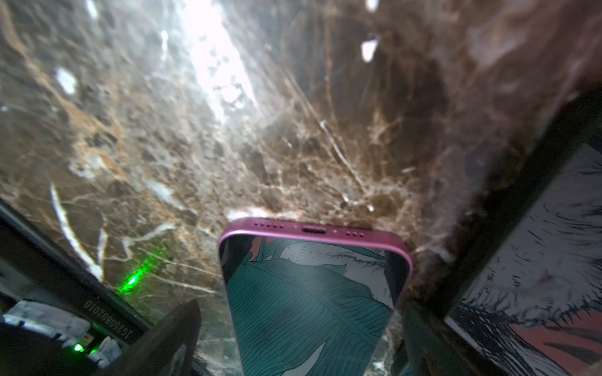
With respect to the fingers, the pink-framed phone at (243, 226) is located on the left.
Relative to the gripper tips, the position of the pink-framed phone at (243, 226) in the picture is higher.
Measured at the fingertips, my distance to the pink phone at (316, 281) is 1.8 centimeters.
